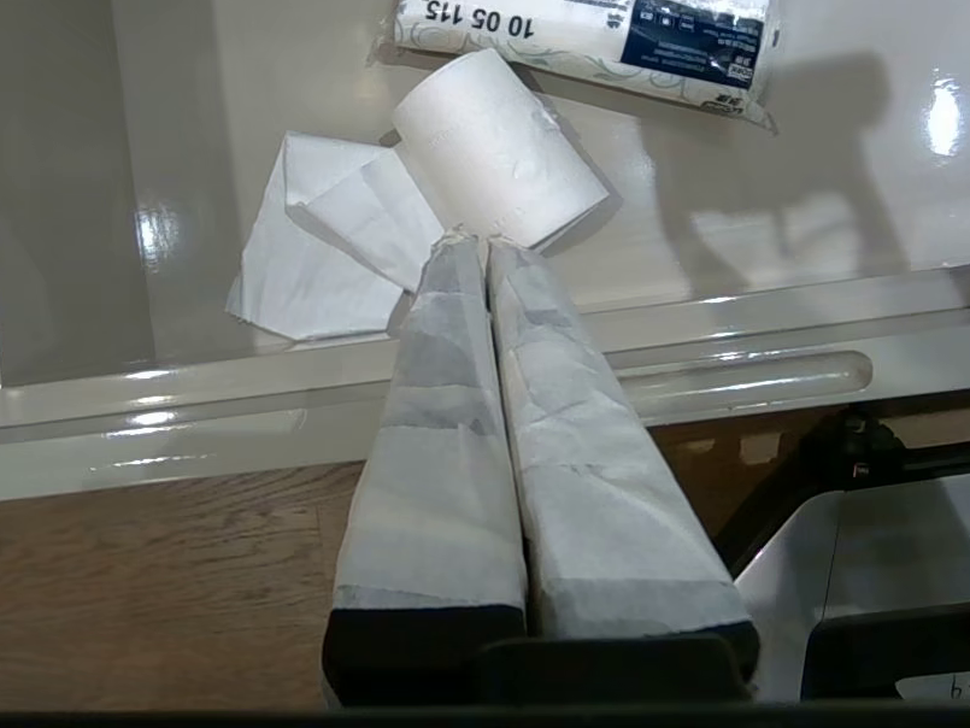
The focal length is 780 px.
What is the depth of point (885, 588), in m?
0.56
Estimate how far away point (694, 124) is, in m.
0.43
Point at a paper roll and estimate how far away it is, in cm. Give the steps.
Position in the image: (509, 183)
Opposite edges: (428, 78), (548, 238)
Apparent size = √((548 − 428)² + (238 − 78)²) = 200 px
Actual size ≈ 10.1 cm
Distance from the camera = focal length × actual size ÷ apparent size = 780 × 10.1 ÷ 200 = 39.4 cm
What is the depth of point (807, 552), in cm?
56.4
